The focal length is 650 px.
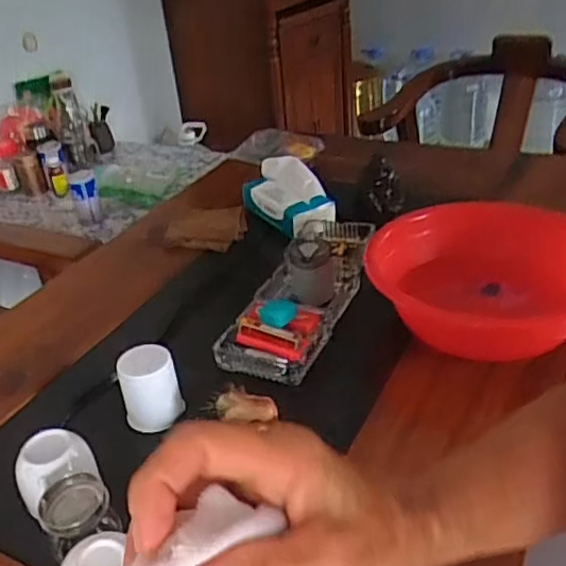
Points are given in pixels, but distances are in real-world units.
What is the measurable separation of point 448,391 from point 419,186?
1.829 feet

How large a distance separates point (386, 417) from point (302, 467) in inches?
19.66

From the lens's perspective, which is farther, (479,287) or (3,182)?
(3,182)

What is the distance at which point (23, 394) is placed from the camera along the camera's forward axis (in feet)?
2.706

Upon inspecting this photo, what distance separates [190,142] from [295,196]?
3.692ft

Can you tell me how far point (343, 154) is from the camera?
1.361m

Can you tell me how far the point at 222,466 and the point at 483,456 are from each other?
0.159 metres

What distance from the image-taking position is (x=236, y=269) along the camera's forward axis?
1042mm

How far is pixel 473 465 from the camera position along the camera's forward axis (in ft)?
1.048

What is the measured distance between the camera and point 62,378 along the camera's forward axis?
821mm

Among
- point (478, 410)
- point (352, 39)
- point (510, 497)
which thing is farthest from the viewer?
point (352, 39)

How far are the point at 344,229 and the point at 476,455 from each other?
2.491 ft

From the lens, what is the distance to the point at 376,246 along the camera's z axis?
33.95 inches

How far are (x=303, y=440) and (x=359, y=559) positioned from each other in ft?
0.150

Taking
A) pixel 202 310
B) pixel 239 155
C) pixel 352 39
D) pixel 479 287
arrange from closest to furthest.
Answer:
pixel 479 287
pixel 202 310
pixel 239 155
pixel 352 39

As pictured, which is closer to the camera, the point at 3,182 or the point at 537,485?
the point at 537,485

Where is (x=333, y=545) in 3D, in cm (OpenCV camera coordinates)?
(1.8, 9.2, 22.7)

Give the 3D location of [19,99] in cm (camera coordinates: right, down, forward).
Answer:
(-73.4, -51.2, 179.9)

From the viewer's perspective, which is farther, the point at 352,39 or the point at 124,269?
the point at 352,39

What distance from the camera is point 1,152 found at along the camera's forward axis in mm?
1741

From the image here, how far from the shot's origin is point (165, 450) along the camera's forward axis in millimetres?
222

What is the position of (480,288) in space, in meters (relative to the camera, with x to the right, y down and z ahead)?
(0.264, 0.007, 0.870)

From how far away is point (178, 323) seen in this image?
96.7cm
